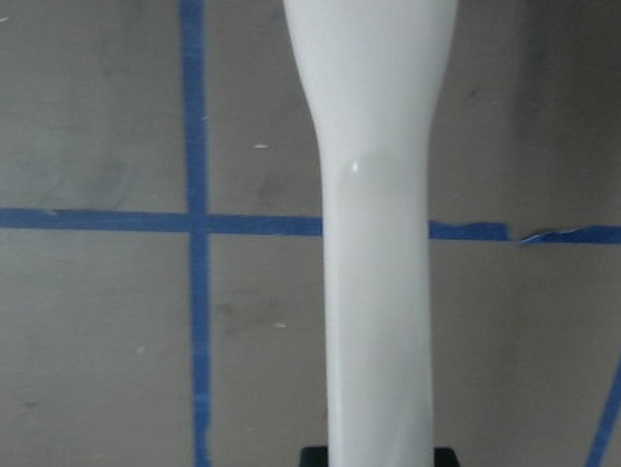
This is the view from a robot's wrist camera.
Query: If I'm looking through this camera, how far away is the spot at pixel (520, 344)?
[1] 183mm
[2] 330mm
Result: 2
Query: If I'm looking through this camera, how far away is the spot at pixel (421, 313)?
[1] 133mm
[2] 229mm
[3] 78mm
[4] 45mm
Result: 1
Query: If I'm looking through this camera, how far away is the spot at pixel (571, 209)?
[1] 299mm
[2] 1259mm
[3] 2583mm
[4] 614mm
Result: 1
Query: If I'm looking through this camera, how far away is the spot at pixel (351, 53)?
[1] 236mm
[2] 133mm
Result: 2
